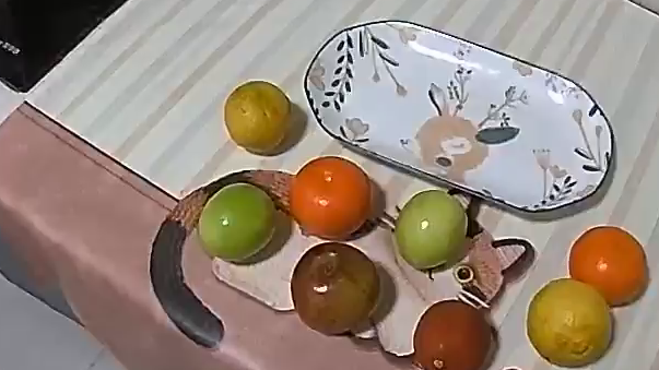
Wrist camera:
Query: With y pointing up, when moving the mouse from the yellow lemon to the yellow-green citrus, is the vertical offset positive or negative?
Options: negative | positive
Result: positive
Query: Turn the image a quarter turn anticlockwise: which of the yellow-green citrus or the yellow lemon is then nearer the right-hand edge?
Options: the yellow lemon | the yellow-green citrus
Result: the yellow lemon
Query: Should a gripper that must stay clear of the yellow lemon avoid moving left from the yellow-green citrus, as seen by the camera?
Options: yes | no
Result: no
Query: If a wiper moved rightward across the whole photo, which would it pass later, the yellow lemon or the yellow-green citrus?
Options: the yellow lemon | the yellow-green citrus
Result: the yellow lemon
